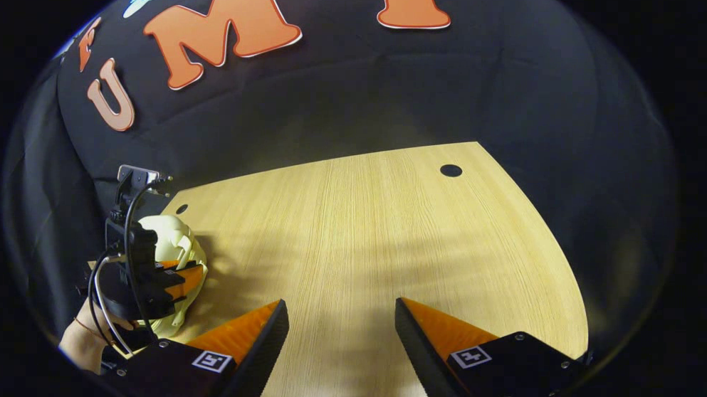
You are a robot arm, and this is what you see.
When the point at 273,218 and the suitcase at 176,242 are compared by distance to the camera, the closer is the suitcase at 176,242.
